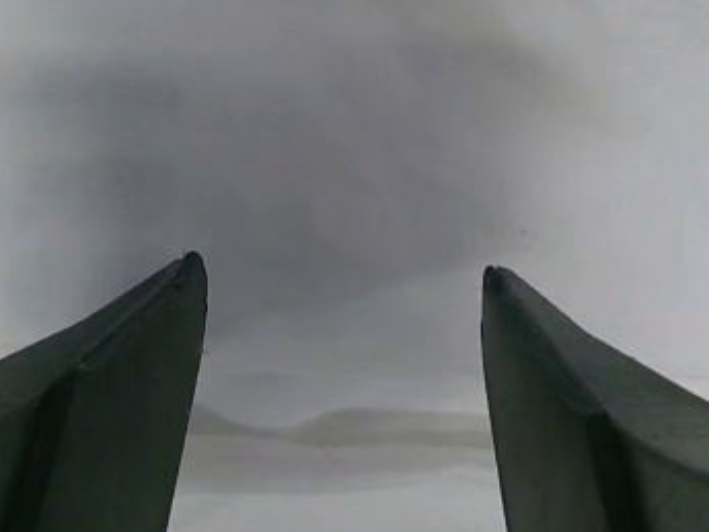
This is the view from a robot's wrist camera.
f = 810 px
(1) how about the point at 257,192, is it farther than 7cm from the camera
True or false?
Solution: true
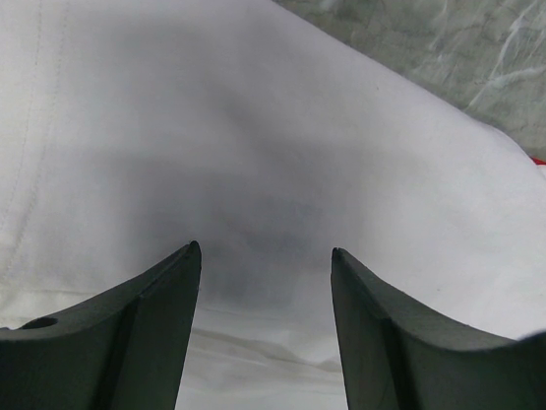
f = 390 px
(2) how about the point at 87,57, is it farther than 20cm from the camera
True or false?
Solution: false
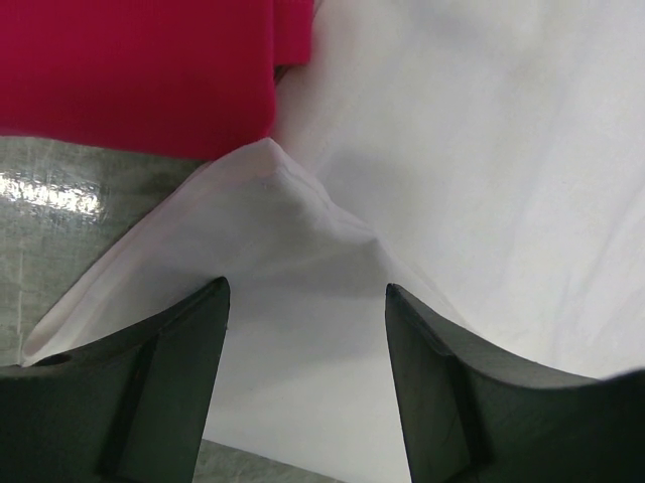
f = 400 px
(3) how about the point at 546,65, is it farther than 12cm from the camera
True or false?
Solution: true
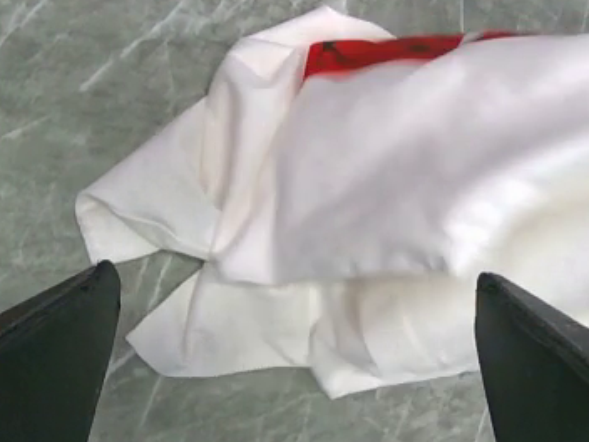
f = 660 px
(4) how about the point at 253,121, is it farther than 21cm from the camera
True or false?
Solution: true
